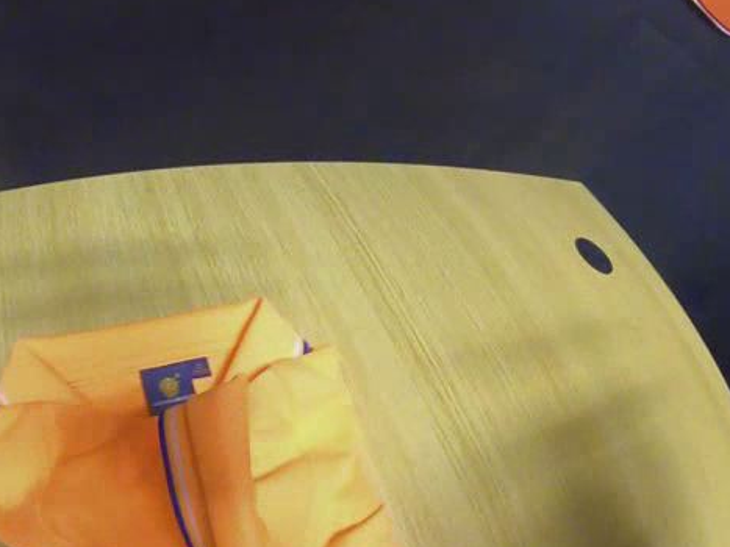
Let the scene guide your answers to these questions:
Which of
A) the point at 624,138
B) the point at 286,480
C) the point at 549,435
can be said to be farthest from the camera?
the point at 624,138

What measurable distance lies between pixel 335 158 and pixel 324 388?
0.861ft

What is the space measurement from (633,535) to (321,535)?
264mm

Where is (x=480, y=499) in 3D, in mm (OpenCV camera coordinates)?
(80, 154, 281)

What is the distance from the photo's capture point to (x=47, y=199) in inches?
13.30

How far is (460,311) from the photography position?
0.39 meters

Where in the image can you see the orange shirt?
(118, 488)

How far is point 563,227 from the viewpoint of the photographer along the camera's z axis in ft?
1.80

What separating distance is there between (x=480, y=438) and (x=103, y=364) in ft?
0.81

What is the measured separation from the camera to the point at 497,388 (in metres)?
0.35

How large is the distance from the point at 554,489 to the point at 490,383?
0.10 metres

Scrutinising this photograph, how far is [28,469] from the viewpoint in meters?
0.19

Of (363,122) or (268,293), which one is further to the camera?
(363,122)

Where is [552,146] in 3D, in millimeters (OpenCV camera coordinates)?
(228, -182, 557)

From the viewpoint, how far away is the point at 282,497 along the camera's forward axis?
0.23m

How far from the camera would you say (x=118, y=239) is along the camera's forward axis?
334 mm

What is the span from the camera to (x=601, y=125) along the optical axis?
1.791 ft

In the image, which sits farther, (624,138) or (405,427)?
(624,138)
